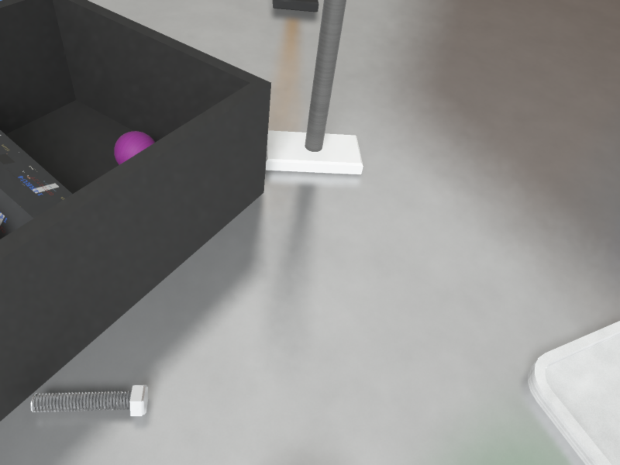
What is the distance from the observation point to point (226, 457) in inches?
13.03

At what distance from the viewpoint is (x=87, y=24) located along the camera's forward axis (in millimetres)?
489

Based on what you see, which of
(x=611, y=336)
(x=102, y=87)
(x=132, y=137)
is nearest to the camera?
(x=611, y=336)

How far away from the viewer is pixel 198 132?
36.9 cm

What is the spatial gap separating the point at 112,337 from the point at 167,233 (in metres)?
0.09

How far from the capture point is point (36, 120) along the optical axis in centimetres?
54.2

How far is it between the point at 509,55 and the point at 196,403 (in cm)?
69.3

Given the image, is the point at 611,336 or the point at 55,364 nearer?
the point at 55,364

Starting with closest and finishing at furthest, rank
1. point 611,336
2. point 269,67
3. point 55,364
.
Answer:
point 55,364
point 611,336
point 269,67

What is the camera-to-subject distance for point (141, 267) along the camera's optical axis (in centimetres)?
38.7

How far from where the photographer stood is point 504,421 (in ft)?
1.22

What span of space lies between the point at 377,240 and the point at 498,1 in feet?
2.24

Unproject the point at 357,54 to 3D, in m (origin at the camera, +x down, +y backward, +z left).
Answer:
(-0.251, -0.733, -0.067)

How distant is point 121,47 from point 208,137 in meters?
0.17

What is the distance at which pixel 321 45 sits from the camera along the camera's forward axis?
0.46 m

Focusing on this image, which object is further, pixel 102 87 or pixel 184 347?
pixel 102 87

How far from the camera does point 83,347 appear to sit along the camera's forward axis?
1.215 ft

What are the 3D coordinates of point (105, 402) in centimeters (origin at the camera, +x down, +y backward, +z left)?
(10.9, -33.4, 13.2)

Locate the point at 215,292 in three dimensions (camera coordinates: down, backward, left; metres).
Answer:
(0.048, -0.419, 0.077)

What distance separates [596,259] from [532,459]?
230 millimetres

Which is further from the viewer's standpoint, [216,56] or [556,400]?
[216,56]

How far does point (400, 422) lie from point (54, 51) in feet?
1.57

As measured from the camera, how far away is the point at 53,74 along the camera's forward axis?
53.6cm
